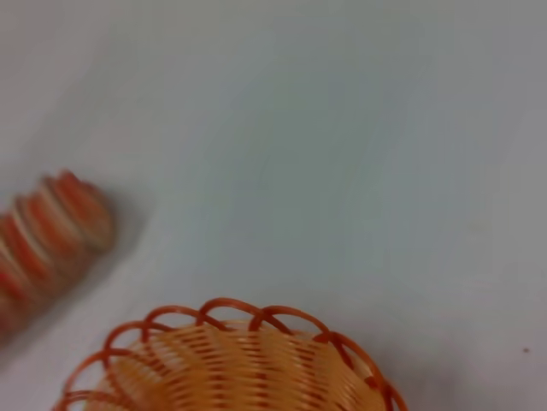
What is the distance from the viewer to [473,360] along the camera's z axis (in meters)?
0.23

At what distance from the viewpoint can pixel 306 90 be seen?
0.32m

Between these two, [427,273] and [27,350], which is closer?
[427,273]

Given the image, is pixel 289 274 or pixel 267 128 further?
pixel 267 128

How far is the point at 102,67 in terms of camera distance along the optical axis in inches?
15.77

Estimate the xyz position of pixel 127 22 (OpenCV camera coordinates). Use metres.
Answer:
(-0.119, -0.145, 0.411)

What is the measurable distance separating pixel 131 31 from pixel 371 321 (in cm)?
29.3

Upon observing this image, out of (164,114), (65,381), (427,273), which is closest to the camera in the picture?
(427,273)

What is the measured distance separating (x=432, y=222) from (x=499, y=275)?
0.04 metres

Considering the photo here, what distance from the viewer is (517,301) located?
0.23 m

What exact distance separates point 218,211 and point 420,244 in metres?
0.12

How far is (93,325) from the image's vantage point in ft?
1.01

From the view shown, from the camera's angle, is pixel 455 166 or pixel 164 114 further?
pixel 164 114

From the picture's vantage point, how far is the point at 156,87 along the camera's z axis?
0.37m

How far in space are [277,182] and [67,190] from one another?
0.413 ft

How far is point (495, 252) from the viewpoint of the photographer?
244 mm

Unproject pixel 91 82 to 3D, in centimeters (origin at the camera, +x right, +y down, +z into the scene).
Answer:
(-14.3, -9.4, 39.8)

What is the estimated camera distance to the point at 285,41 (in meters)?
0.35

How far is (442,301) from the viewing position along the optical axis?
0.795 feet

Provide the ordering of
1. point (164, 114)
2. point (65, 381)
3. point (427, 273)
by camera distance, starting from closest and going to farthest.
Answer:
point (427, 273), point (65, 381), point (164, 114)

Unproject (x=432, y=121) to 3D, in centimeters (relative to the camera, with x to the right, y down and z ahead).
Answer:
(8.3, -4.7, 28.4)

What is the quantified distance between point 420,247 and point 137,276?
165mm

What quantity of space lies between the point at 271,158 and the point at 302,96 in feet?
0.15
